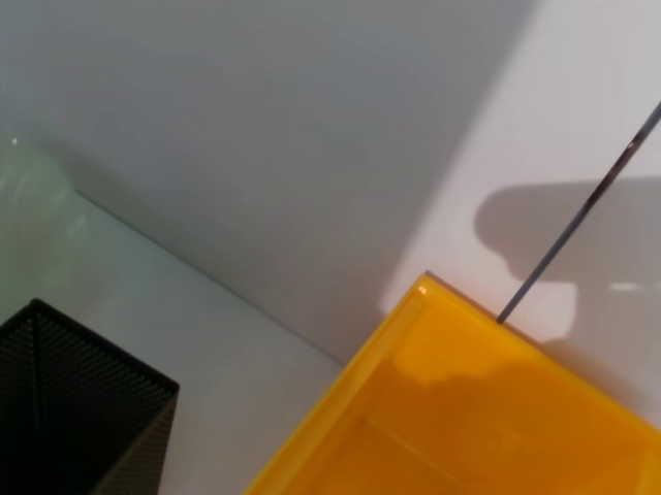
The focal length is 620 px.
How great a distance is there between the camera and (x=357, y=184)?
320 millimetres

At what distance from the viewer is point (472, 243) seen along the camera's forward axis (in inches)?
12.00

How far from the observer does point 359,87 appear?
0.291 m

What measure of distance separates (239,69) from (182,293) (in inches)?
6.52

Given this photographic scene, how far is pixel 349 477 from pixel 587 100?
0.240 meters

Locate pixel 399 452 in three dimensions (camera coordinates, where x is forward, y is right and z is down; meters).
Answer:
(0.382, 0.037, 0.124)

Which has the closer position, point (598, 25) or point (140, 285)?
point (598, 25)

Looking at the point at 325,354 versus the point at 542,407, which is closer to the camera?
the point at 542,407

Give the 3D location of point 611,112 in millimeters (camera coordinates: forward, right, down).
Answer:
(243, 106, -52)

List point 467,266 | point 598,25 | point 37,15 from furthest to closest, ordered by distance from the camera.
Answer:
point 37,15 > point 467,266 > point 598,25

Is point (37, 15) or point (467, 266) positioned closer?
point (467, 266)

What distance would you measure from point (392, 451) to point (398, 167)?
181mm

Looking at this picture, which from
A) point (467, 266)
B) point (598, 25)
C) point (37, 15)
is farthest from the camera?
point (37, 15)

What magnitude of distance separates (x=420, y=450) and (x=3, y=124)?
0.349 metres

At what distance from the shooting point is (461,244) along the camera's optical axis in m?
0.308

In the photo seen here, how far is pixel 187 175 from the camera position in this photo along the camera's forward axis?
0.382m

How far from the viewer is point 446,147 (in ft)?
0.934

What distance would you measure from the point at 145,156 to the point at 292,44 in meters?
0.143

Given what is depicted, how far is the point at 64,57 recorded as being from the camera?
15.10 inches

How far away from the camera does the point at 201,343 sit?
397 mm

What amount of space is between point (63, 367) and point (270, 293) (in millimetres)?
152

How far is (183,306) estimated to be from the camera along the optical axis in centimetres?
41.2

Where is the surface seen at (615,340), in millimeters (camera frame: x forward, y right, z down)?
(302, 133, 44)
